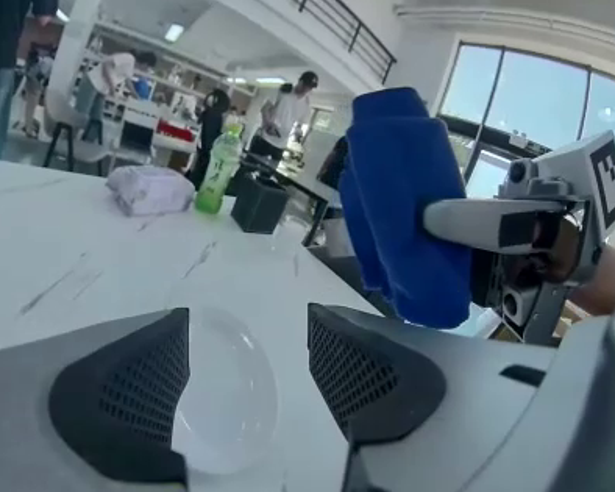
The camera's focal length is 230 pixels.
### Tell me: point <244, 272> or point <386, 35>, which is nearer the camera?
A. point <386, 35> B. point <244, 272>
B. point <244, 272>

### Camera-to-point <66, 196> range?
A. 27 cm B. 16 cm
A. 27 cm

### What is the depth value of point <420, 288>?
A. 15 cm B. 7 cm C. 32 cm D. 3 cm
A. 15 cm

### How far from the camera would you say point <408, 131> is?
A. 13 cm B. 6 cm
A. 13 cm

### If I'm looking through this camera, how far away is point <347, 260>?
A. 57 cm B. 39 cm
A. 57 cm

### Guess how far point <172, 149> is from the lens.
A. 447 cm B. 149 cm C. 258 cm D. 773 cm
C. 258 cm

### Please determine how far apart point <420, 288> and point <66, 196> are.
A. 75 cm B. 34 cm C. 51 cm
C. 51 cm

